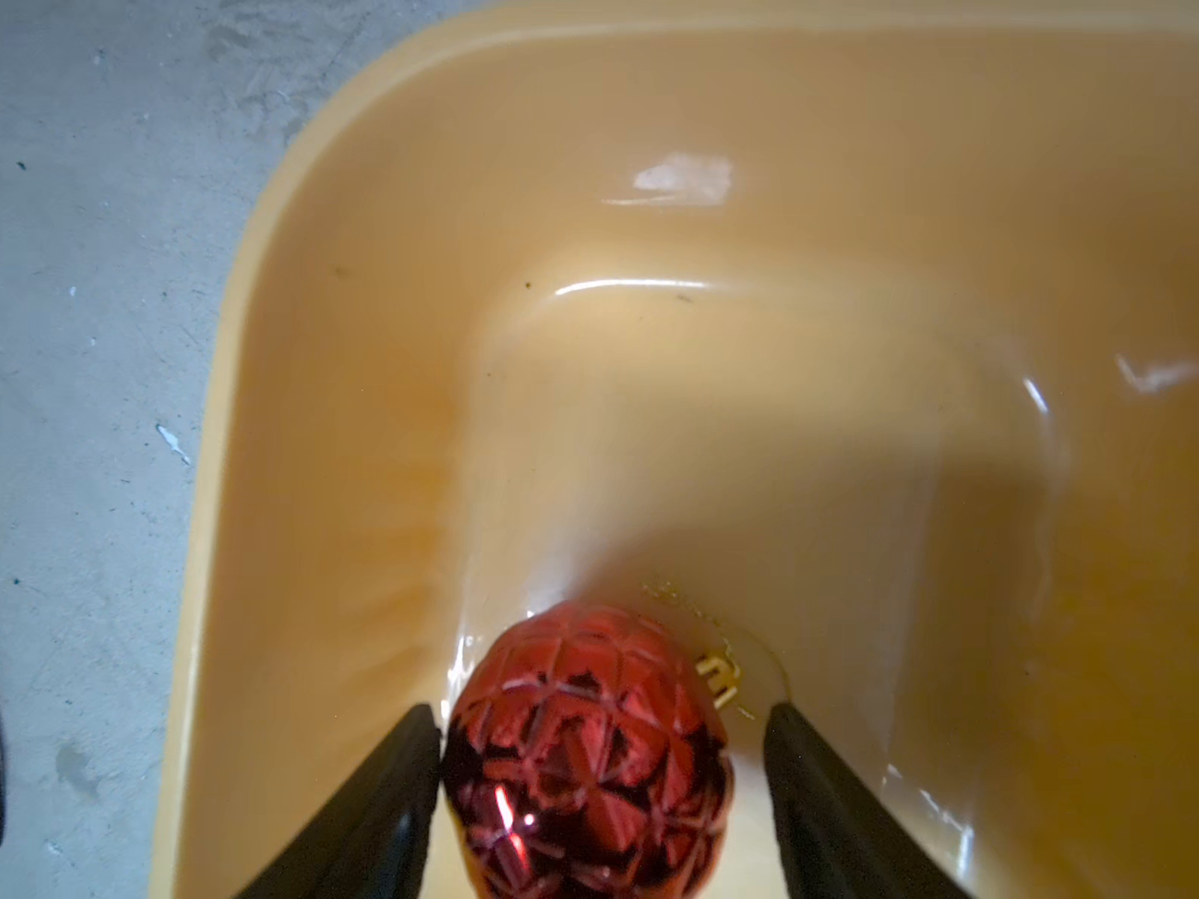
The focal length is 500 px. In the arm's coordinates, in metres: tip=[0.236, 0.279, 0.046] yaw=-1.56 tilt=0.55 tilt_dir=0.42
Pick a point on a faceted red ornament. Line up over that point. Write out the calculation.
Faceted red ornament: at (584, 760)
Where the gripper would land: (602, 736)
Offset right in the image ≈ 0.001 m
Offset up in the image ≈ 0.004 m
Image right, in the arm's axes = (cos(yaw), sin(yaw)) = (cos(-1.56), sin(-1.56)) = (0.011, -1.000)
Image up, in the arm's axes = (-sin(yaw), cos(yaw)) = (1.000, 0.011)
Move = offset right * image right + offset up * image up = 0.001 * (0.011, -1.000) + 0.004 * (1.000, 0.011) = (0.004, -0.001) m
Goal = tip + move = (0.236, 0.279) + (0.004, -0.001) = (0.240, 0.278) m
Distance to move = sqrt(0.004^2 + (-0.001)^2) = 0.004 m
Lined up before moving (within 0.02 m)? 0.004 < 0.02, so yes
